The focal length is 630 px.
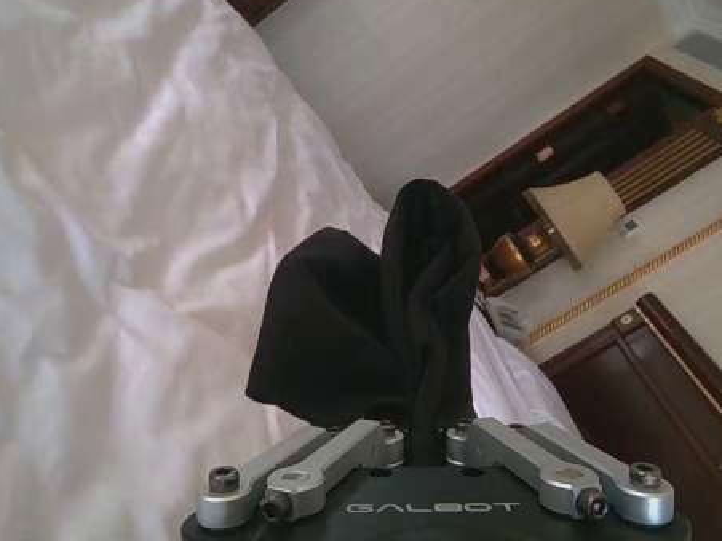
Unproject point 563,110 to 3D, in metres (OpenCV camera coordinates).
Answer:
(1.240, -0.980, 3.816)

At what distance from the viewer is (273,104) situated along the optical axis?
4.286 feet

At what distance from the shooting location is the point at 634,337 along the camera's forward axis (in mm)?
2378

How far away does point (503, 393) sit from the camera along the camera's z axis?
136.9 centimetres

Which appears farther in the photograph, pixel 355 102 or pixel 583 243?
pixel 355 102

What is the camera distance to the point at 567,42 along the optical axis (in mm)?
3619

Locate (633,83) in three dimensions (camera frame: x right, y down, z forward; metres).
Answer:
(1.602, -1.100, 3.637)

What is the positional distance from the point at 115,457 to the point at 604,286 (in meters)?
2.594

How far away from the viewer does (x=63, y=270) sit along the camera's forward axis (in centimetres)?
44.9

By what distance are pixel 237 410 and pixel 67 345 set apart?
0.147 metres

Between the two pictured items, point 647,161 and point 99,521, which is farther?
point 647,161

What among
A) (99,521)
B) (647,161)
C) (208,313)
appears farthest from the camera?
(647,161)

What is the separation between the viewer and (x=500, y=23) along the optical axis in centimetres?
351.4

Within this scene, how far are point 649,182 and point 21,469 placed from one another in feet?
10.029

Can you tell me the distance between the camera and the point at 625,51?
3.687 m

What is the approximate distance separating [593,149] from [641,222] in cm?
112.4

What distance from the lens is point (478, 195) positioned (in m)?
3.921

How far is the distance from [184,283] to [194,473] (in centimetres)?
21.8

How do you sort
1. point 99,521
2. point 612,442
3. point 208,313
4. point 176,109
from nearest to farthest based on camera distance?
point 99,521 < point 208,313 < point 176,109 < point 612,442

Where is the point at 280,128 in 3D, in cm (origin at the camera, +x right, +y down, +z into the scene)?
(-15.8, -28.1, 124.9)

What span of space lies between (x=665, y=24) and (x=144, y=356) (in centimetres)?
400.5

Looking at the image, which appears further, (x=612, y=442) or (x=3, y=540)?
(x=612, y=442)

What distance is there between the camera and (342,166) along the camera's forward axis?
5.546 ft
